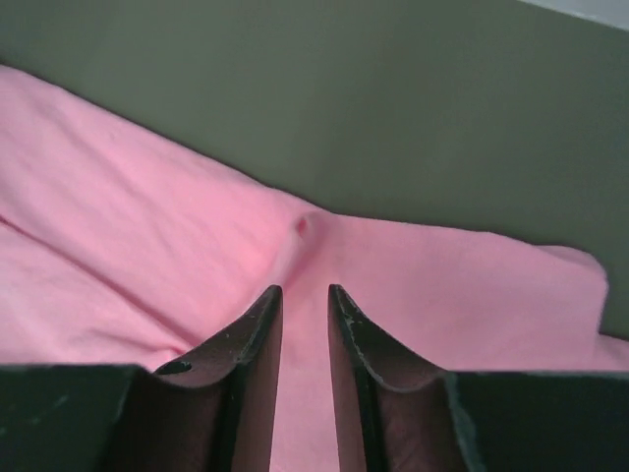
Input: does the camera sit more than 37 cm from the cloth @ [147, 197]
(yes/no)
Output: No
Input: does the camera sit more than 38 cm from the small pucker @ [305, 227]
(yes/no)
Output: No
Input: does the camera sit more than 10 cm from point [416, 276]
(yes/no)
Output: Yes
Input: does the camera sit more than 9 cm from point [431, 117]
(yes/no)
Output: Yes
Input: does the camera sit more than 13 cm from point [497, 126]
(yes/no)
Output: Yes
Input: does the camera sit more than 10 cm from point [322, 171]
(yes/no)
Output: Yes
